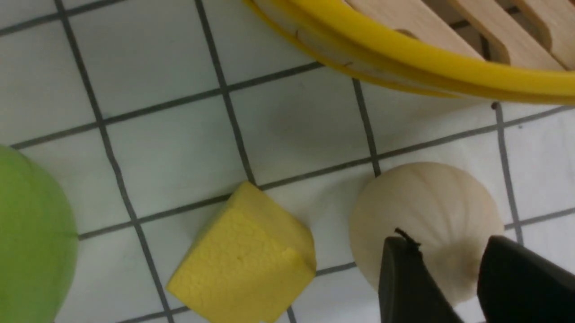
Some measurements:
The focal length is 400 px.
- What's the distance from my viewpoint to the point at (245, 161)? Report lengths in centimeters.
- Approx. 15.8 centimeters
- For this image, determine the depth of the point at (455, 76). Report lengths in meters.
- Approx. 0.086 meters
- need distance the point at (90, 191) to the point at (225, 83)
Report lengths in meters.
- Approx. 0.068 meters
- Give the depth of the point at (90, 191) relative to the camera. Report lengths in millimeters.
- Approx. 159 millimeters
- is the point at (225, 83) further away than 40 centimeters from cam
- No
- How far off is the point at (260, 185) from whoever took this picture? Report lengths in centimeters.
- Approx. 15.9 centimeters
